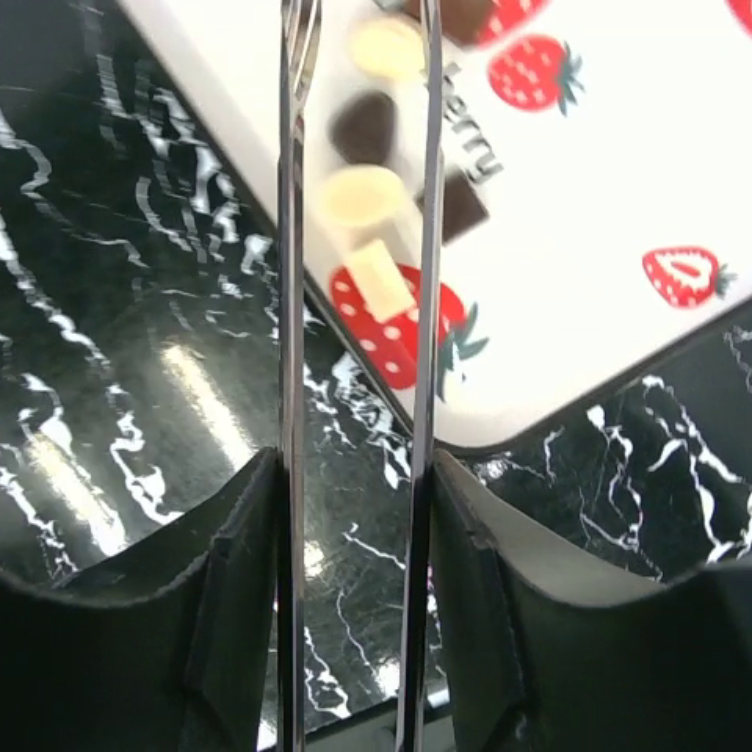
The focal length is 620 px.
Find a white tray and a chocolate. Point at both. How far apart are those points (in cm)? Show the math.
White tray: pixel (605, 173), depth ~ 29.1 cm
Chocolate: pixel (364, 126), depth ~ 28.5 cm
Offset across the image ~ 11.7 cm
Depth offset = 29.1 - 28.5 = 0.6 cm
Distance = sqrt(offset across the image**2 + depth offset**2) = sqrt(11.7**2 + 0.6**2) = 11.7 cm
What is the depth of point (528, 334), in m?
0.315
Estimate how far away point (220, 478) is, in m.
0.353
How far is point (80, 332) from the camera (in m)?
0.330
